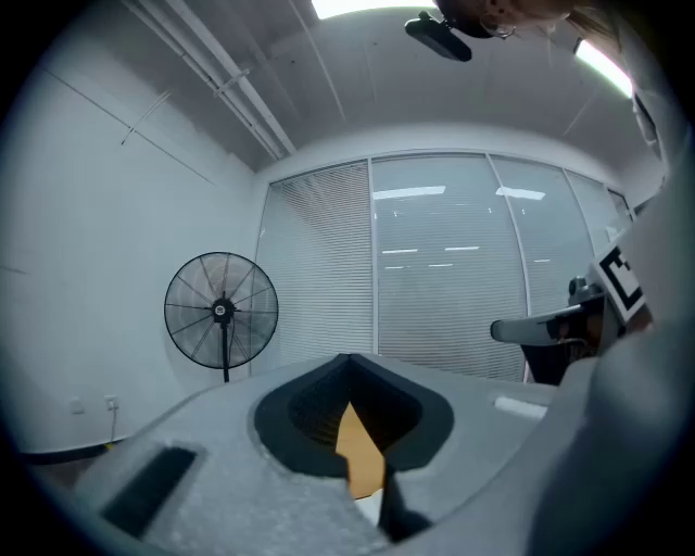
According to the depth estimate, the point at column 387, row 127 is 4.4ft from the camera.
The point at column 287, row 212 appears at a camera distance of 4.7ft.
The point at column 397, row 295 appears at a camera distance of 3.5ft.
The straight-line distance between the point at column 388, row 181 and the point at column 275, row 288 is 4.3ft.
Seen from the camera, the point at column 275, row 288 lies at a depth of 4.3ft.
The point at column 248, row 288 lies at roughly 3.5ft from the camera.
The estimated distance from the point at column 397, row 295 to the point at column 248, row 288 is 3.4ft.
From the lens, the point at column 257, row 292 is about 3.6ft away.
